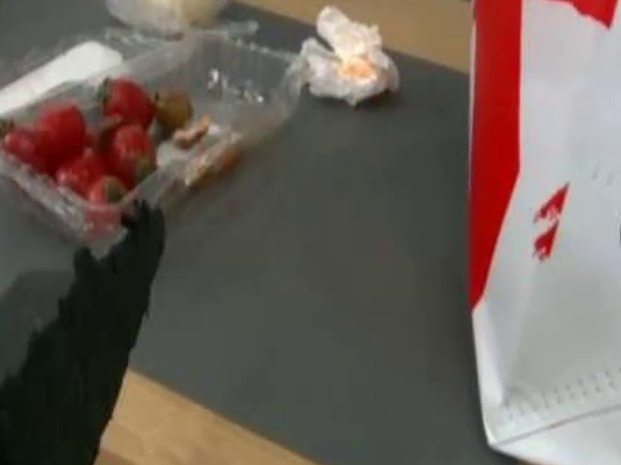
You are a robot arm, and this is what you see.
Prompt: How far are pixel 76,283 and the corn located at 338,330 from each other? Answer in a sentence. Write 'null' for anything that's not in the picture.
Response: null

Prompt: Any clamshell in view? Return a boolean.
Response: true

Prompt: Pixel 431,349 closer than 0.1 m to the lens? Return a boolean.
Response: false

